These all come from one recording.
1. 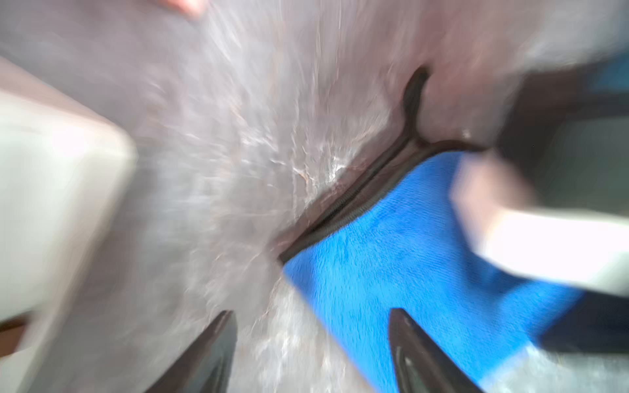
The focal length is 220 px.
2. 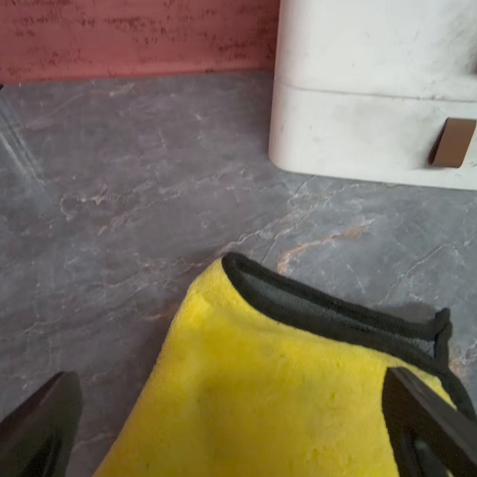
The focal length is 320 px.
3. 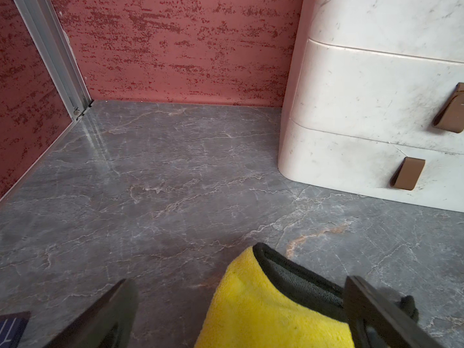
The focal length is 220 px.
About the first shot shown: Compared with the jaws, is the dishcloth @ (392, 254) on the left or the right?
right
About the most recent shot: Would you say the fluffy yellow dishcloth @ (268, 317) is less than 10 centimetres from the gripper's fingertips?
yes
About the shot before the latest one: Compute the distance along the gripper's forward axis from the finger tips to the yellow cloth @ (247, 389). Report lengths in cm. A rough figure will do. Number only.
4
